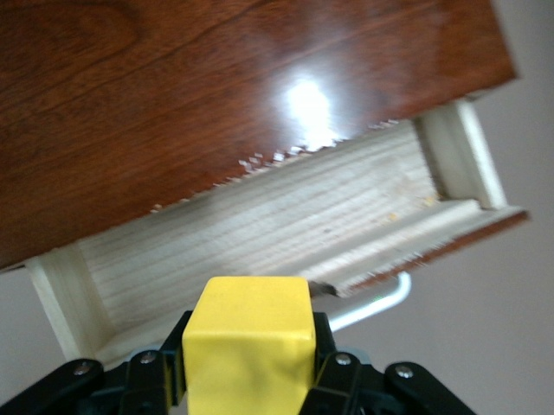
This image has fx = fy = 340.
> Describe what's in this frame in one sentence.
A gripper with a yellow block between its black fingers is in front of an open, empty-looking wooden drawer under a shiny reddish-brown top.
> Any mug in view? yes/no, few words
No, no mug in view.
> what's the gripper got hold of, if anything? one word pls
Block
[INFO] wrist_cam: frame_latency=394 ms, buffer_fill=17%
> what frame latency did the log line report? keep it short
394 ms
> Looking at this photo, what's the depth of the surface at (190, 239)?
26.2 cm
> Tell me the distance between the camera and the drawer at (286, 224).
26.7 cm
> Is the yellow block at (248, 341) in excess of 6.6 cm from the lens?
yes
